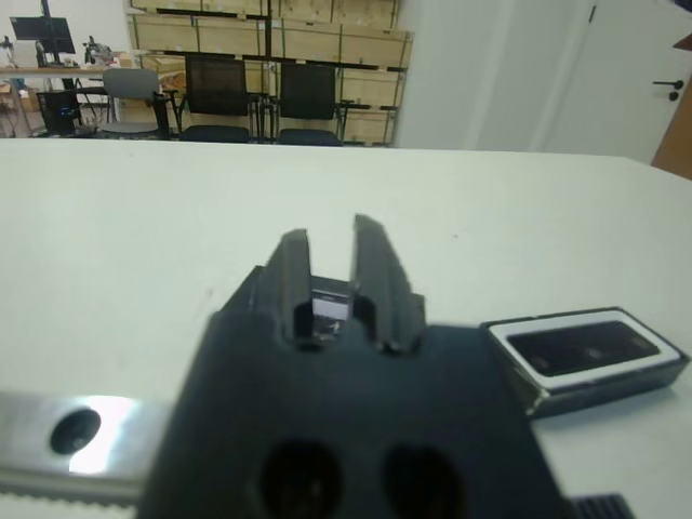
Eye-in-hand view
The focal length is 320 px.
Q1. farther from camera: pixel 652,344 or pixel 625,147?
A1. pixel 625,147

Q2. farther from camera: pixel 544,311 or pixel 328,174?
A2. pixel 328,174

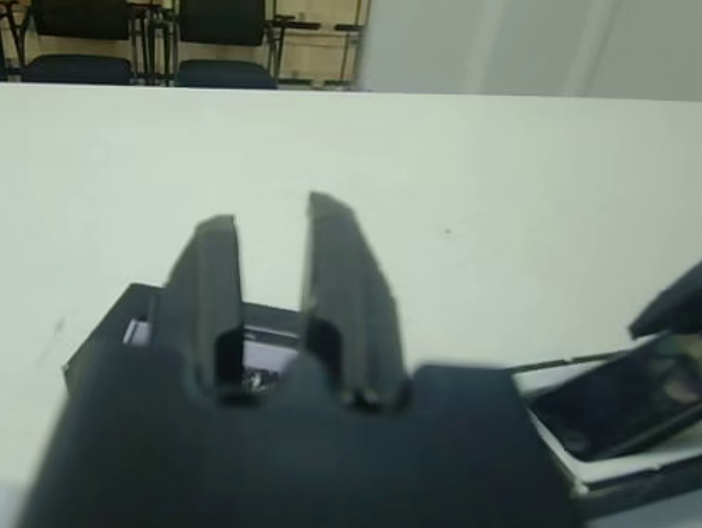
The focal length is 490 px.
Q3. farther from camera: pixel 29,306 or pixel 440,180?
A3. pixel 440,180

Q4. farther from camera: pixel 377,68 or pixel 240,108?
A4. pixel 377,68

